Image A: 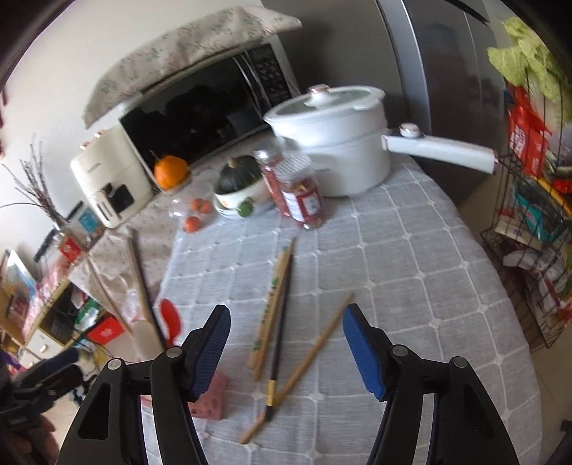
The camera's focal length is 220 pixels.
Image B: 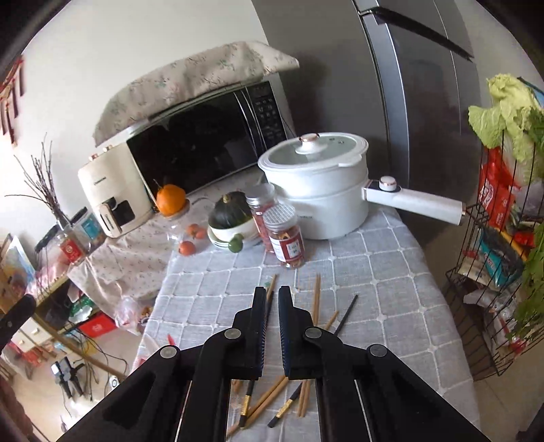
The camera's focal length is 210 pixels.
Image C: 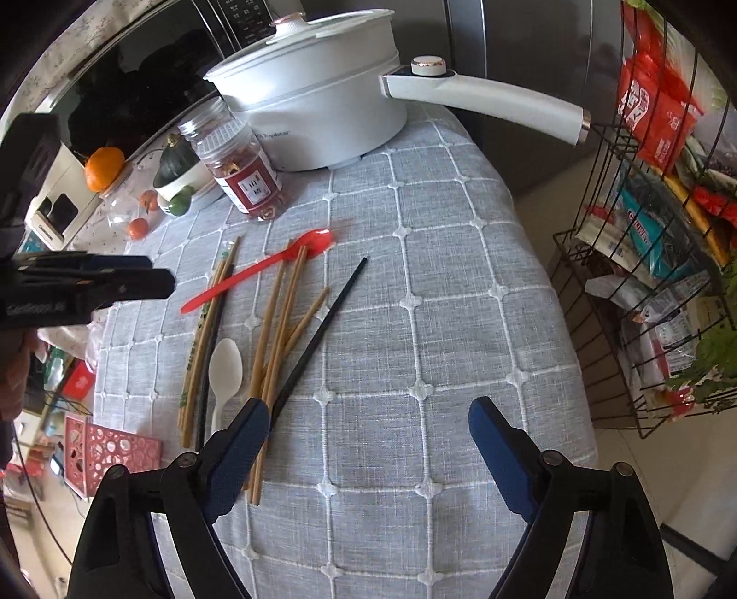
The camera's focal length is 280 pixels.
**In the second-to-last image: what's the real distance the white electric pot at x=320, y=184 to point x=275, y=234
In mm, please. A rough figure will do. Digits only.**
115

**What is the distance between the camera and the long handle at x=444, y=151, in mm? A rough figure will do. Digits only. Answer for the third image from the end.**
255

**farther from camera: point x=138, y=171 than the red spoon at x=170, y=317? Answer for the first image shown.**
Yep

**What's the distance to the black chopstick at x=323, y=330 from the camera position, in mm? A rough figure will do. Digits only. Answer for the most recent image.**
226

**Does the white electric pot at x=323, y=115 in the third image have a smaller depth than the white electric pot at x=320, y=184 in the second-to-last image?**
Yep

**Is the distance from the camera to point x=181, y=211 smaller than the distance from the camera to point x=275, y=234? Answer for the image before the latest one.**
Nope

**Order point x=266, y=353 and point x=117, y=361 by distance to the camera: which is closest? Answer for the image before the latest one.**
point x=266, y=353

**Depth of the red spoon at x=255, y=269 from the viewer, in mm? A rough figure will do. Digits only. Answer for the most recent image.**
264

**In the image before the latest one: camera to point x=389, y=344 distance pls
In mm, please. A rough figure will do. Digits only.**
238

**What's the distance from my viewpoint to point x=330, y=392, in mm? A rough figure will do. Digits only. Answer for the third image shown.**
206

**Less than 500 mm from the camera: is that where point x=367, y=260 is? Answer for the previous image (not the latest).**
Yep

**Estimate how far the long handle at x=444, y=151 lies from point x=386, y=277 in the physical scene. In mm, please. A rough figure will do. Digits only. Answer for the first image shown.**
223

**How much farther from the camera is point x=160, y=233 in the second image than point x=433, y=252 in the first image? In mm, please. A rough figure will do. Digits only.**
371

